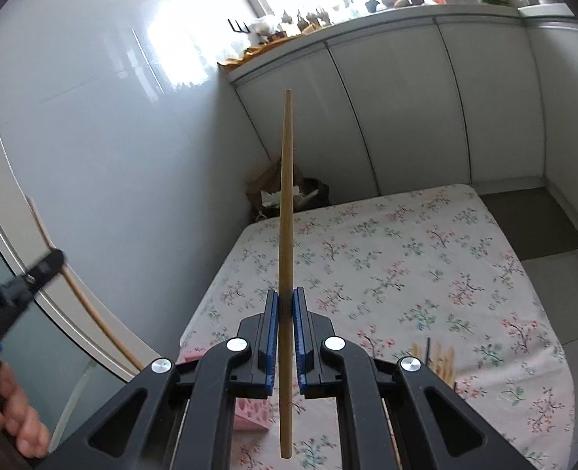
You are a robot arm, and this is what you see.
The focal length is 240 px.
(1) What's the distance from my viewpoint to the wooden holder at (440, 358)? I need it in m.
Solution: Around 0.217 m.
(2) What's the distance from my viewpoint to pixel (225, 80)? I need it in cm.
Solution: Around 78.7 cm.
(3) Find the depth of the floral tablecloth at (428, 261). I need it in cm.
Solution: Around 33.3 cm.
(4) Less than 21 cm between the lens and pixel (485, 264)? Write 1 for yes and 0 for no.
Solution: 0
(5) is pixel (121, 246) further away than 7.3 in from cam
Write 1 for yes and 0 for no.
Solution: 1
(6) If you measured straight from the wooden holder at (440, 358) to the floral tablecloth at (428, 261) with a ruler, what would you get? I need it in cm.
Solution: Around 16.0 cm.
